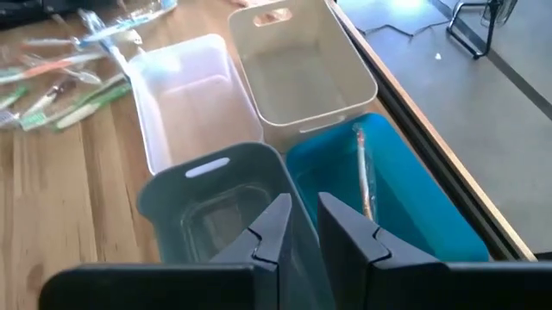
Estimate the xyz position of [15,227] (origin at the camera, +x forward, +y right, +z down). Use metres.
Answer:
(0.325, -0.314, 0.087)

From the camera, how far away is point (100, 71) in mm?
414

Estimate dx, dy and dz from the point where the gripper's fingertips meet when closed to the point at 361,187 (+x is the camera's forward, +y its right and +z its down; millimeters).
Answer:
(198, 77, 18)

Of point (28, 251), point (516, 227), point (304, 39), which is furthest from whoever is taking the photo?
point (516, 227)

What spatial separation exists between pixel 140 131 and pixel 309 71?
0.256 m

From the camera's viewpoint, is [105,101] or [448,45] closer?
[105,101]

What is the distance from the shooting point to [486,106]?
4.497 ft

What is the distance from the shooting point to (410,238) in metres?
0.312

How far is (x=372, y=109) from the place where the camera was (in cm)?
38.4

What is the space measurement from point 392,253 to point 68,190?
0.407m

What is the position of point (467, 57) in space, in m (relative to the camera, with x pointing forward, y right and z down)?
(1.514, 1.015, -0.531)

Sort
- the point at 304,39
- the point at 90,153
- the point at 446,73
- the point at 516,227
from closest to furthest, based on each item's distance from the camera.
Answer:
1. the point at 90,153
2. the point at 304,39
3. the point at 516,227
4. the point at 446,73

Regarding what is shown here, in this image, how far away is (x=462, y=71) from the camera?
4.828ft

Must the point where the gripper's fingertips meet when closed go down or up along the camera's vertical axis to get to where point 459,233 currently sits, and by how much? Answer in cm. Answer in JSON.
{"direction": "down", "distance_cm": 5.8}

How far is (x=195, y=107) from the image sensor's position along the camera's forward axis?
1.301 feet

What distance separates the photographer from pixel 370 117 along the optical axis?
312 mm

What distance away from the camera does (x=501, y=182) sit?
1.196 m

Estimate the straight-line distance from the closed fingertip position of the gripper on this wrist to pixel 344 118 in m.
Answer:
0.213

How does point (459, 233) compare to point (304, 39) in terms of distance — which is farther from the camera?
point (304, 39)

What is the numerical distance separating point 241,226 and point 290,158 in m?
0.097

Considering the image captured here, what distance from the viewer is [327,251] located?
89 mm

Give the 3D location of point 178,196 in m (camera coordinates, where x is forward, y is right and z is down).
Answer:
(0.300, -0.111, 0.046)

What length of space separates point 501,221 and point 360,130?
182 millimetres

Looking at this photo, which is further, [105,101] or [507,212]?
[507,212]

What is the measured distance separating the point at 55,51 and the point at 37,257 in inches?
12.03

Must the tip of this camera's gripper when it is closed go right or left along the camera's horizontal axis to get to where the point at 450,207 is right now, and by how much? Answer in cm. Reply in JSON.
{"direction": "right", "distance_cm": 14.9}

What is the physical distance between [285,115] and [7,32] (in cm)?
49.8
